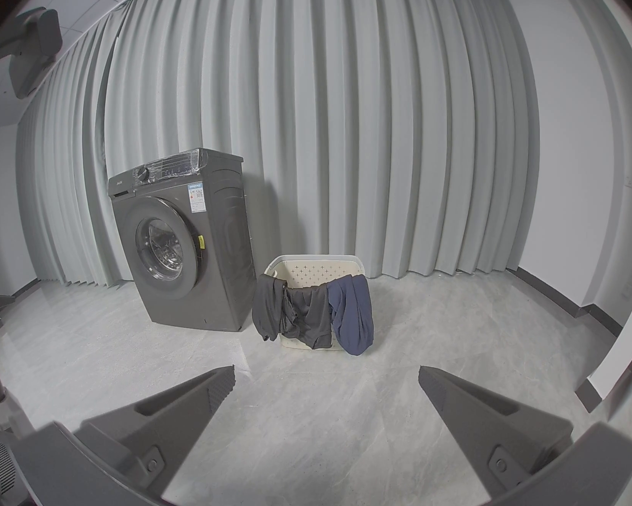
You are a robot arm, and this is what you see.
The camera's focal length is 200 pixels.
How far are the spot at (373, 283) and the spot at (389, 159) from each other? Measure in centimetres. No need to be exact.
Answer: They're about 83 cm apart.
Give me the depth of the spot at (268, 126). Measure in centimetres. No need to be exact.
Answer: About 108 cm.
Range to the spot at (259, 287)? Measure in centimetres. No need to be exact.
Answer: It's 69 cm away.
Compare the depth of the spot at (310, 332) and the spot at (179, 147); which is closer to the camera?
Answer: The spot at (310, 332).
Does the camera see the spot at (389, 159) at a greater distance than the spot at (446, 366)? Yes or no?
Answer: yes
